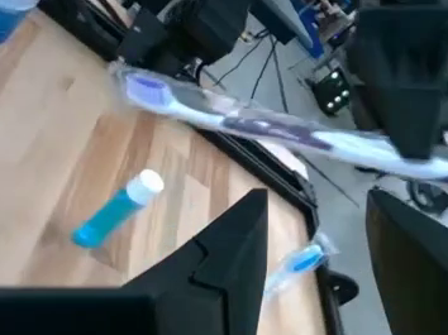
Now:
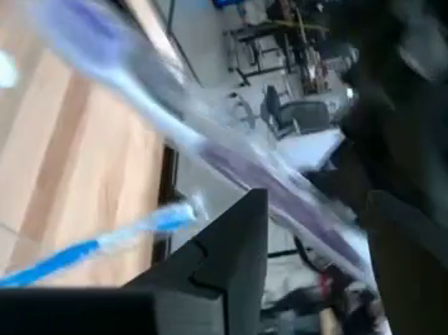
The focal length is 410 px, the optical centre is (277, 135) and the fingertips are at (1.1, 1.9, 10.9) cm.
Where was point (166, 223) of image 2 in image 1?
[301, 263]
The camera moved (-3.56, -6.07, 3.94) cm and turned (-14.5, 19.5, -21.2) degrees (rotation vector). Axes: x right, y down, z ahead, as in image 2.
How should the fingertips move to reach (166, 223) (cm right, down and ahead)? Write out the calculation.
In image 1: (301, 263)
Lens distortion: small
With the camera's turn undone = (301, 263) rotated by (14.5, -19.5, 21.2) degrees = (133, 134)
Parallax in y = 134 - 223 = -89 px
Pixels from centre = 134 - 135 = -1 px
Depth = (focal length * move down - pixels from centre * move ahead) / parallax = (410 * (-6.07) - (-1) * 3.94) / (-89) = (-2488.7 - (-3.94)) / (-89) = -2484.76 / (-89) = 27.9 cm
Right of the camera = (x - centre x) * depth / focal length = (166 - 277) * 27.9 / 410 = -7.6 cm
Down from the camera = (y - centre y) * depth / focal length = (223 - 135) * 27.9 / 410 = 6.0 cm
Offset = (right, down, depth) - fingertips = (-7.6, 6.0, 27.9) - (1.1, 1.9, 10.9) = (-8.7, 4.1, 17.0) cm
Is that point where the fingertips would close? no
